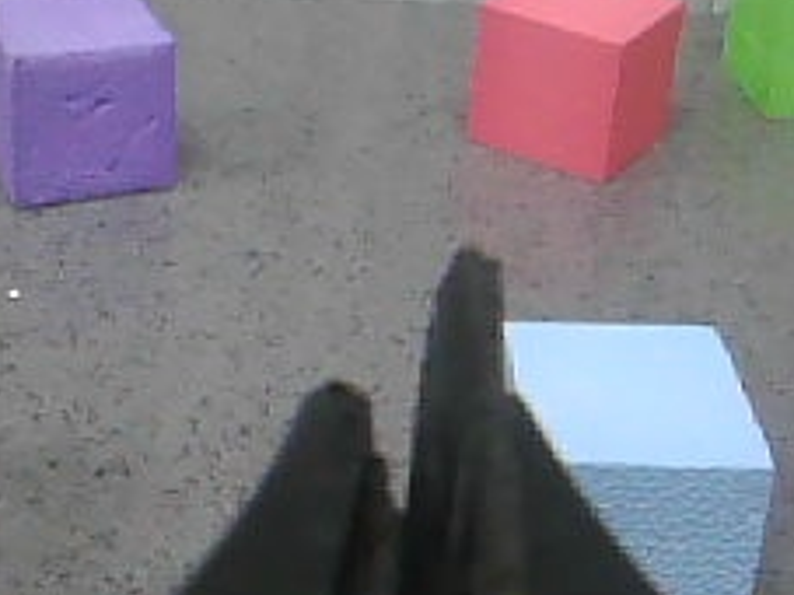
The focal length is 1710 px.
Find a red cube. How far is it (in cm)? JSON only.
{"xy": [575, 78], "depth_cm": 65.1}
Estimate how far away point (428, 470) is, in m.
0.12
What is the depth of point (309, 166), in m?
0.66
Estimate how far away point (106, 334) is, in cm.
54.3
